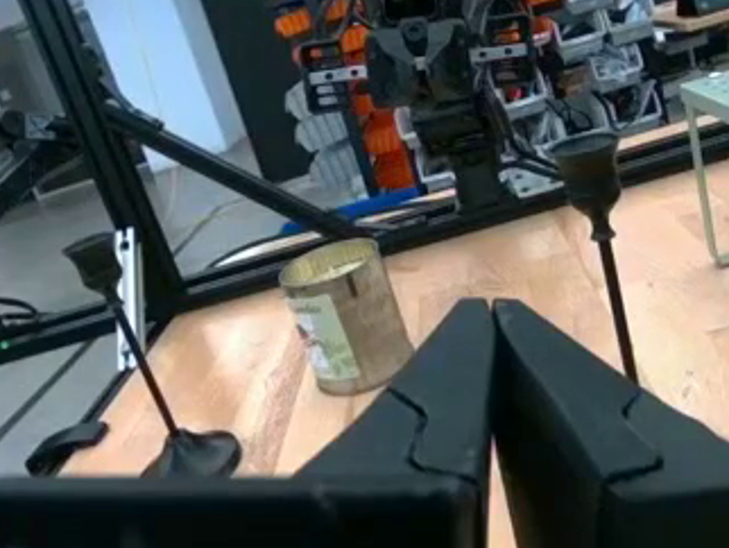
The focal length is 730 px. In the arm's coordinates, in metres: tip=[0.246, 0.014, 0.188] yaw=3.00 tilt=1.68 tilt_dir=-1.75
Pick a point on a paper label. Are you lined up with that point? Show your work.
Paper label: at (315, 318)
Going straight down, the gripper lands: below the image
Gap right in the image ≈ -0.121 m
Gap up in the image ≈ 0.367 m
Image right, in the arm's axes = (cos(yaw), sin(yaw)) = (cos(3.00), sin(3.00)) = (-0.990, 0.141)
Image up, in the arm's axes = (-sin(yaw), cos(yaw)) = (-0.141, -0.990)
Move = gap right × image right + gap up × image up = -0.121 × (-0.990, 0.141) + 0.367 × (-0.141, -0.990) = (0.068, -0.380) m
New position = tip + move = (0.246, 0.014) + (0.068, -0.380) = (0.314, -0.366) m
Distance to move = √(0.068² + (-0.380)²) = 0.386 m
Lined up (within 0.02 m)? 0.386 ≥ 0.02, so no
